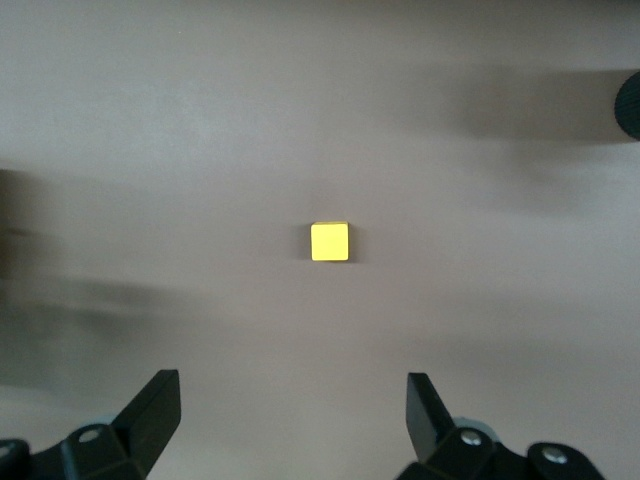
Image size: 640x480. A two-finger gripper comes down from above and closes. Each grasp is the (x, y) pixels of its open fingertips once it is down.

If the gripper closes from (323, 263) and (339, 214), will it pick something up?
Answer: Yes

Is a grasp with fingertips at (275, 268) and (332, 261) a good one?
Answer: No

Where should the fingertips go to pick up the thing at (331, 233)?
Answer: [[306, 239], [354, 238]]

